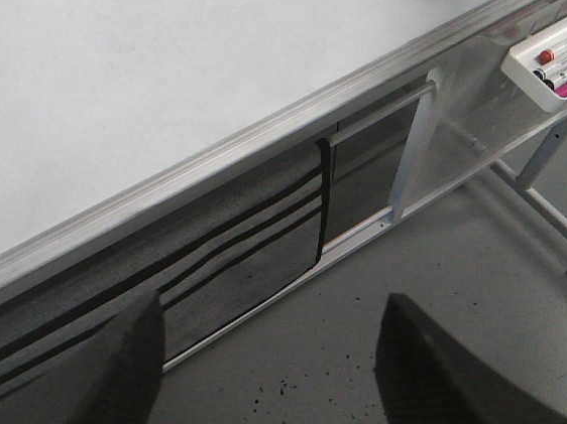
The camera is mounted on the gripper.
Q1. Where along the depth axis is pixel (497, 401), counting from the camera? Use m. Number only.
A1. 0.076

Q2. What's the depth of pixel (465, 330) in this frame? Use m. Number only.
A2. 1.116

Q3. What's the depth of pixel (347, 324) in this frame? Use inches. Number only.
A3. 44.1

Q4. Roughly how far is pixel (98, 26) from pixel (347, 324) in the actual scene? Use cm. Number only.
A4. 94.9

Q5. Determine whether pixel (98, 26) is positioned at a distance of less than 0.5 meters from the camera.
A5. yes

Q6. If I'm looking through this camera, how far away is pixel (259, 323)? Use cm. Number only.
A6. 112.4

